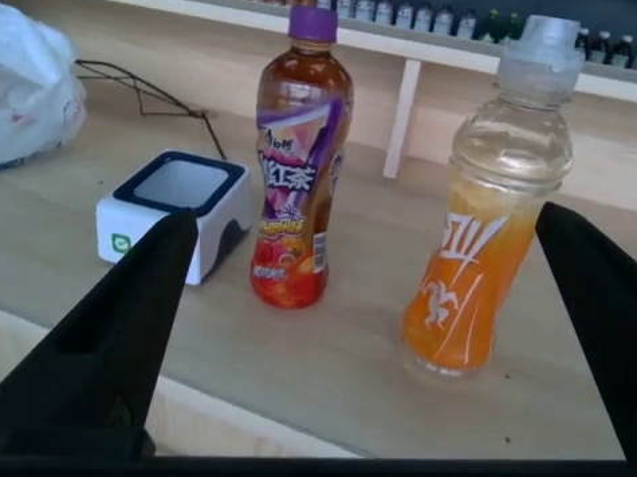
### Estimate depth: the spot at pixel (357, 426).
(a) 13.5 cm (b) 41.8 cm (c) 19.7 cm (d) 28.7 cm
d

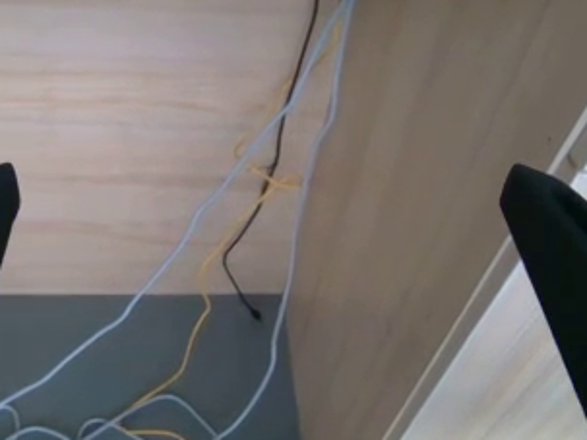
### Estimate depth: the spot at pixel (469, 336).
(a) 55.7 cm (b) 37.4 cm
a

